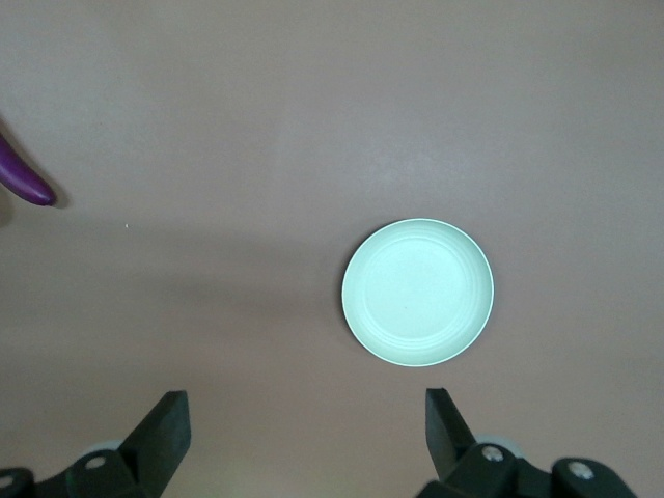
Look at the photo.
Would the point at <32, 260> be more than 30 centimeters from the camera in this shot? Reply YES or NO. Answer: YES
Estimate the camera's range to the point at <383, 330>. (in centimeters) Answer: 61.4 centimeters from the camera.
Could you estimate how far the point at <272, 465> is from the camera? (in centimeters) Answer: 65.1 centimeters from the camera.
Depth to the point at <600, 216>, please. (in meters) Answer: It's about 0.593 meters away.
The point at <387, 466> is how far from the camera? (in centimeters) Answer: Looks like 65.0 centimeters.
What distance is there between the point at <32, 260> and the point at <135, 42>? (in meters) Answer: I'd say 0.364 meters.
